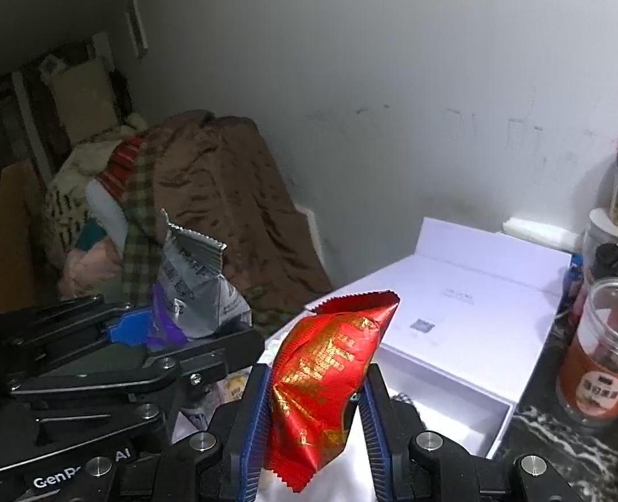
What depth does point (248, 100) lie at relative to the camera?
0.93 meters

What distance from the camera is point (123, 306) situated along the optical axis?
0.16m

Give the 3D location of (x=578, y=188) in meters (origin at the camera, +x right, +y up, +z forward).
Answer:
(0.346, 0.089, 0.352)

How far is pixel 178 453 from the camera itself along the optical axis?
69 mm

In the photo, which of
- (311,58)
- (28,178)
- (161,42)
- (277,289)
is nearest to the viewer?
(311,58)

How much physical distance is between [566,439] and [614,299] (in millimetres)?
128

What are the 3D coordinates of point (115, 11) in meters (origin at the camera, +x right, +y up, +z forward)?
(-1.352, 1.717, 1.777)

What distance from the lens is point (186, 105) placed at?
1361 mm

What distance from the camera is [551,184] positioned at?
387 millimetres

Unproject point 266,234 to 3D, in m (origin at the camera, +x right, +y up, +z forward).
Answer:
(-0.106, 0.041, 0.873)

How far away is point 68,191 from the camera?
160.9 cm

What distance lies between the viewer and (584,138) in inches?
12.58

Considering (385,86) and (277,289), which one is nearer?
(385,86)

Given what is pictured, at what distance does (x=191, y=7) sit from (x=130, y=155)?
2.147 feet

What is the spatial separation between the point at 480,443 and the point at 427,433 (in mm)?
226

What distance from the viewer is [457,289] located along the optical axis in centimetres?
38.1

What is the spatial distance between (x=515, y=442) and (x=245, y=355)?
249mm

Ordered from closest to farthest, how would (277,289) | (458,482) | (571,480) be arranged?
(458,482) < (571,480) < (277,289)

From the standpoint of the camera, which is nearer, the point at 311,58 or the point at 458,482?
the point at 458,482

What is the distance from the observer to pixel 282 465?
96 mm

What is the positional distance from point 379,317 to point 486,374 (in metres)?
0.19

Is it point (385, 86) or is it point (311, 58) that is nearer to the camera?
point (385, 86)

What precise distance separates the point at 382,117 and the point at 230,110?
638 millimetres
